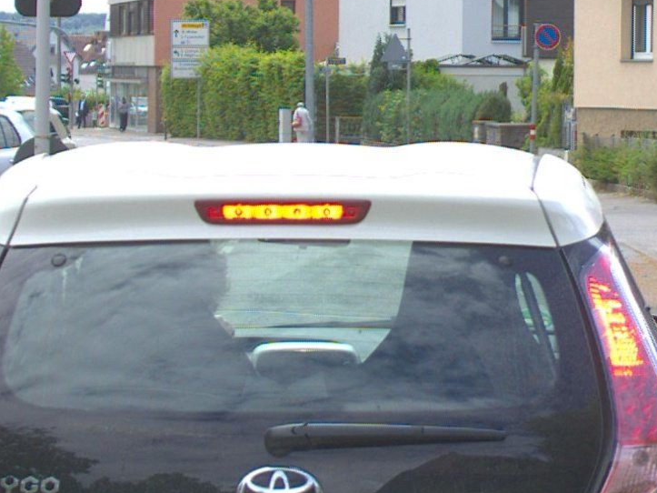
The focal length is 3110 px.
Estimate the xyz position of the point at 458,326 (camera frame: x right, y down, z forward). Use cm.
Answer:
(21, 13, 514)

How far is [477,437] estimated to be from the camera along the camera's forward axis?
16.3 ft

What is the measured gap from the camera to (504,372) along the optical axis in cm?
514

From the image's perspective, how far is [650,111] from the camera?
5680 cm

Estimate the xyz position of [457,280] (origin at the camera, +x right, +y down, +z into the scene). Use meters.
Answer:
(0.22, 0.06, 5.21)

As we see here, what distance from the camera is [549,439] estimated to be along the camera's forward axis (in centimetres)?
501

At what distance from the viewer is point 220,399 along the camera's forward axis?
199 inches

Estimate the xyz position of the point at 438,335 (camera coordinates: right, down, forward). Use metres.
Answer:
(0.18, 0.15, 5.16)

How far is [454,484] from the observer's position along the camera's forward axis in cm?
499

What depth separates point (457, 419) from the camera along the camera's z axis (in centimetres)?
525

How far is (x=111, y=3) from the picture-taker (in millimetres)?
30095

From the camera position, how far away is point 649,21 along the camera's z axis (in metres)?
56.6
